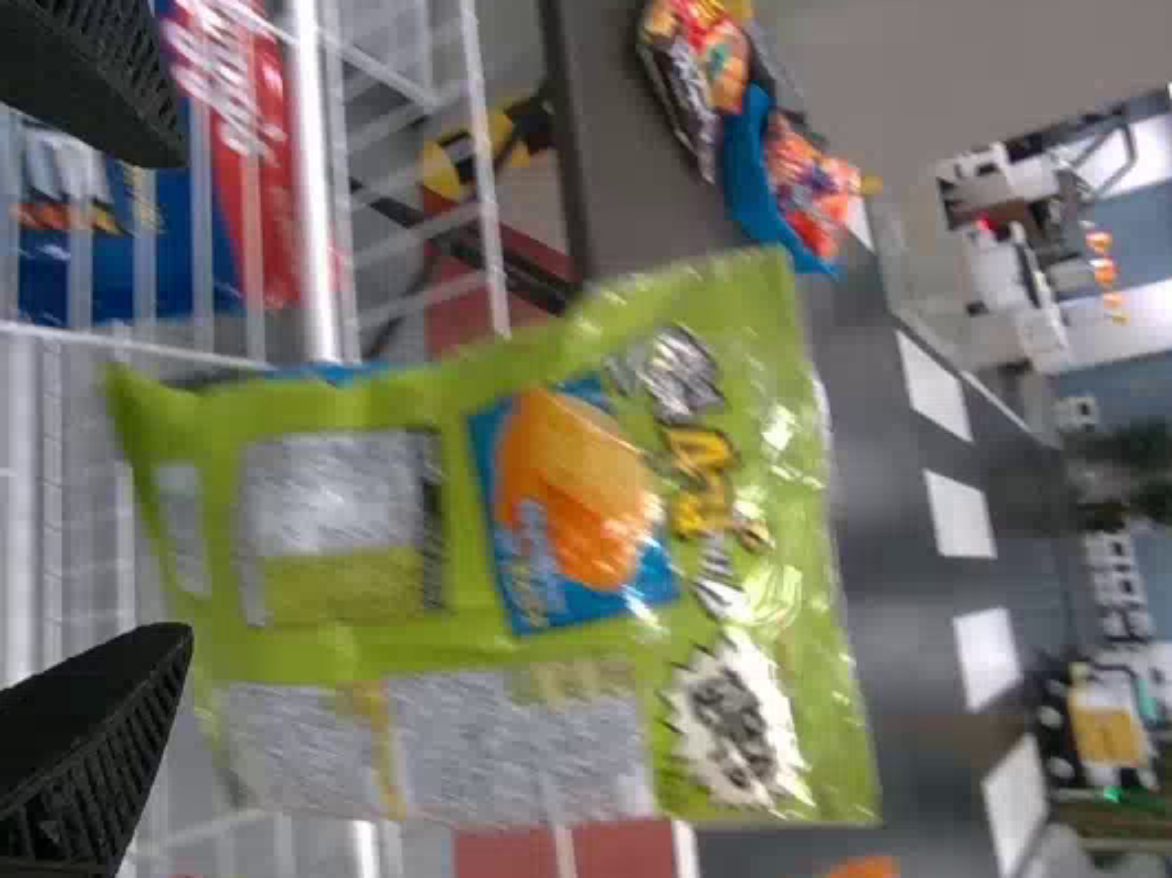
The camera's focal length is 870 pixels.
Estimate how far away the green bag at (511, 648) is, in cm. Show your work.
True size ≈ 13.7 cm
Opposite edges: (455, 351), (544, 822)
Size in pixels = √((544 - 455)² + (822 - 351)²) = 479 px
Distance from the camera = focal length · true size / size in pixels = 870 · 13.7 / 479 = 24.9 cm
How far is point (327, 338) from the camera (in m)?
0.37
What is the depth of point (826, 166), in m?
1.36
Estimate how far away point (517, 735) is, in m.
0.24
